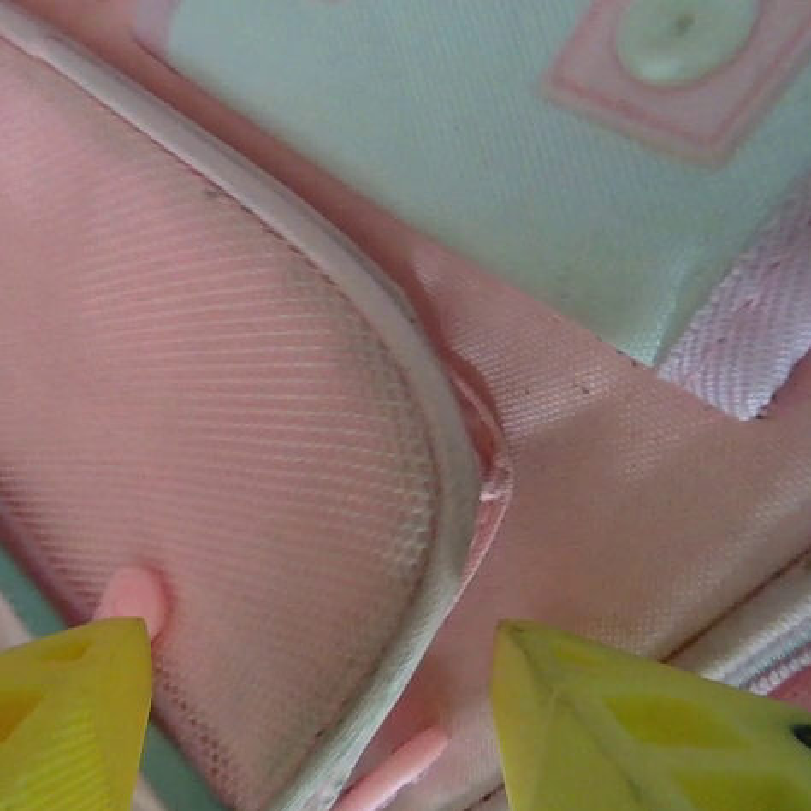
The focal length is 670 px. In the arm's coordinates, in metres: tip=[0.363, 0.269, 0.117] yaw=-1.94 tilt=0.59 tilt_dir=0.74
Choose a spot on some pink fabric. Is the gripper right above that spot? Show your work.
Pink fabric: at (796, 286)
Going straight down, the gripper lands at: (348, 626)
Gap right in the image ≈ 0.050 m
Gap up in the image ≈ 0.051 m
Image right, in the arm's axes = (cos(yaw), sin(yaw)) = (cos(-1.94), sin(-1.94)) = (-0.361, -0.933)
Image up, in the arm's axes = (-sin(yaw), cos(yaw)) = (0.933, -0.361)
Move = gap right * image right + gap up * image up = 0.050 * (-0.361, -0.933) + 0.051 * (0.933, -0.361) = (0.030, -0.065) m
Target = tip + move = (0.363, 0.269) + (0.030, -0.065) = (0.393, 0.204) m
Length of the move = sqrt(0.030^2 + (-0.065)^2) = 0.072 m
Lined up (within 0.02 m)? 0.072 >= 0.02, so no
